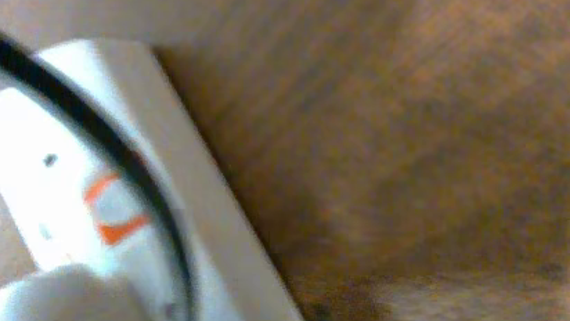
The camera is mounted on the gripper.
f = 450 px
1. please estimate depth for the point at x=242, y=186
12.0cm
2. please estimate depth for the point at x=511, y=151
8.0cm
3. please estimate depth for the point at x=357, y=161
9.9cm
